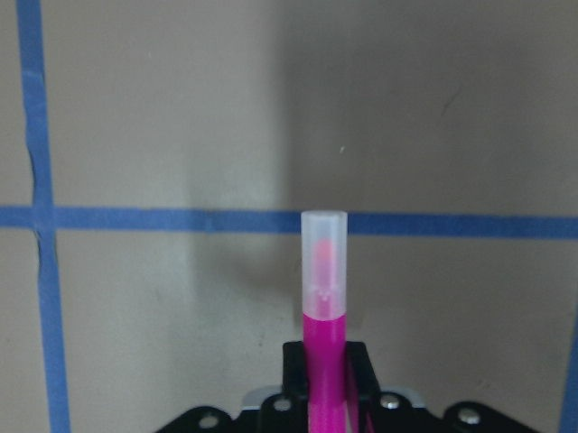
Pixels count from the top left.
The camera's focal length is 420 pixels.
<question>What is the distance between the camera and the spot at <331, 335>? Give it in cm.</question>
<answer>14.5 cm</answer>
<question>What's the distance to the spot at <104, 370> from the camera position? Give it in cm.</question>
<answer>19.6 cm</answer>
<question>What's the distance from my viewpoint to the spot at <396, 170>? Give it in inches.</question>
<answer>7.1 in</answer>
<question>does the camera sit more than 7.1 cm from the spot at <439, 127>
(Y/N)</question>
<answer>Y</answer>
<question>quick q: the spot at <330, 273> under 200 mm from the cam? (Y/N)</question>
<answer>Y</answer>
